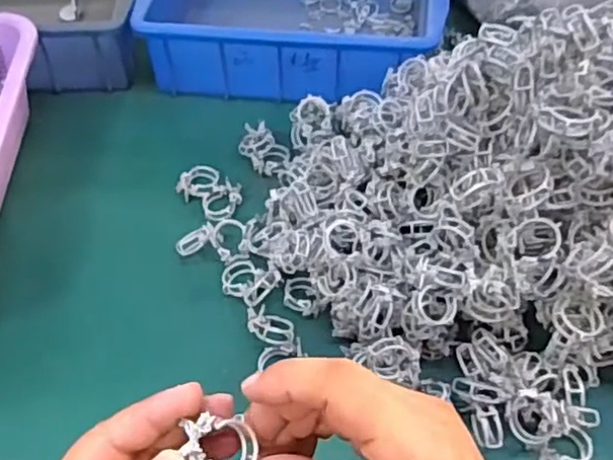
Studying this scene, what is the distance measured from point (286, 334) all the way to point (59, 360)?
155mm

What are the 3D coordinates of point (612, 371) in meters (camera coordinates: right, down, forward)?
(0.176, 0.083, 0.388)

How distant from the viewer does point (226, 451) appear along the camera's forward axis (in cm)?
25.7

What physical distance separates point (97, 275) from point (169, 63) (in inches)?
7.61

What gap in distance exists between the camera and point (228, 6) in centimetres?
63.0

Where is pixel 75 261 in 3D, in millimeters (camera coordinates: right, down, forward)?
(-171, 24, 459)

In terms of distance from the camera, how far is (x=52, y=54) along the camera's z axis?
53.8 centimetres

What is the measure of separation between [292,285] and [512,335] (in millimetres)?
140

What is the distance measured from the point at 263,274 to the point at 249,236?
0.031 m

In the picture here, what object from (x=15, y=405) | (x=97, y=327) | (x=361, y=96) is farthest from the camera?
(x=361, y=96)

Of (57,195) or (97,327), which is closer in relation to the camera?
(97,327)

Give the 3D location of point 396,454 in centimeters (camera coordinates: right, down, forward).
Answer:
(3.0, 7.6, 21.7)

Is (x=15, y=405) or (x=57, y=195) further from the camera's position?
(x=57, y=195)

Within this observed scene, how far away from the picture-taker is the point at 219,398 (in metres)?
0.253

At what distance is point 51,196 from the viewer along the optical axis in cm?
48.8

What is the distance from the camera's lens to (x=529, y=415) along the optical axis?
1.235ft

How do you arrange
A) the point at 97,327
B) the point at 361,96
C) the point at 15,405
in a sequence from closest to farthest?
the point at 15,405, the point at 97,327, the point at 361,96

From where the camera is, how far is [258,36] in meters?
0.514

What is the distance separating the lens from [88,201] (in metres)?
0.489

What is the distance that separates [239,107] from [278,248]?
0.173 m

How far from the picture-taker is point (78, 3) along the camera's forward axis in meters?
0.643

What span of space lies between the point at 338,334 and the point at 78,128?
0.973 feet
